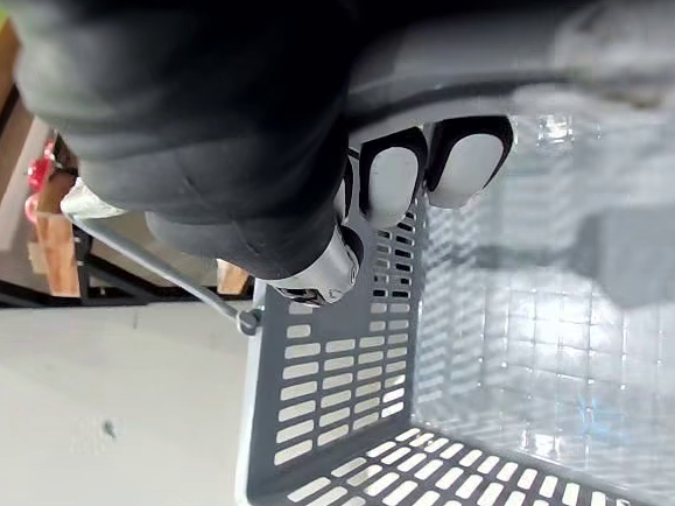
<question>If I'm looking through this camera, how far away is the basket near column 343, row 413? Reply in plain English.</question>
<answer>About 284 mm.</answer>
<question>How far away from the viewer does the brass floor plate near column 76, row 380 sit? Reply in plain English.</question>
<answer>I can't see the brass floor plate here.</answer>
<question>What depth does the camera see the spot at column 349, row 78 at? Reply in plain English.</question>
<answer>64 mm.</answer>
